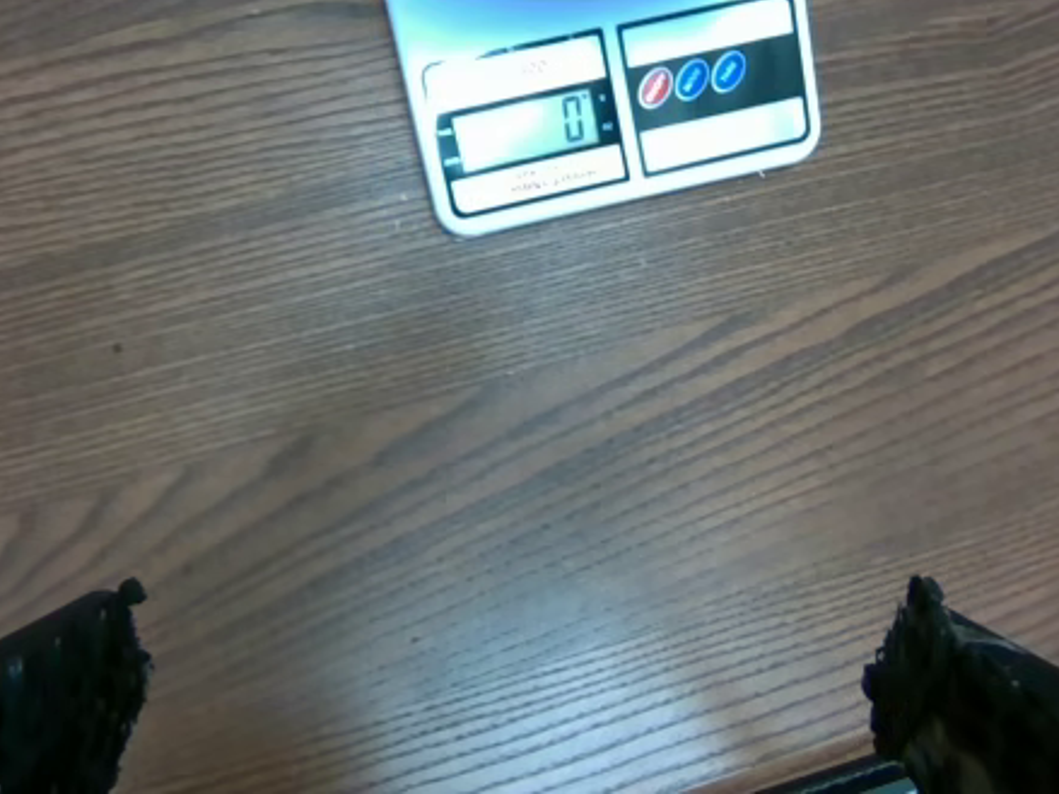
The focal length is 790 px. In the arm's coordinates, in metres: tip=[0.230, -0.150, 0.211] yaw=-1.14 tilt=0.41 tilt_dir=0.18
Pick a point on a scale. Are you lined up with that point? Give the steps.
Scale: at (611, 85)
Spot straight below the gripper: (463, 411)
Error right in the image: about 0.053 m
Error up in the image: about 0.124 m
Image right, in the arm's axes = (cos(yaw), sin(yaw)) = (cos(-1.14), sin(-1.14)) = (0.418, -0.909)
Image up, in the arm's axes = (-sin(yaw), cos(yaw)) = (0.909, 0.418)
Move = error right * image right + error up * image up = 0.053 * (0.418, -0.909) + 0.124 * (0.909, 0.418) = (0.135, 0.004) m
Goal = tip + move = (0.230, -0.150) + (0.135, 0.004) = (0.365, -0.146) m
Length of the move = sqrt(0.135^2 + 0.004^2) = 0.135 m
Lined up (within 0.02 m)? 0.135 >= 0.02, so no
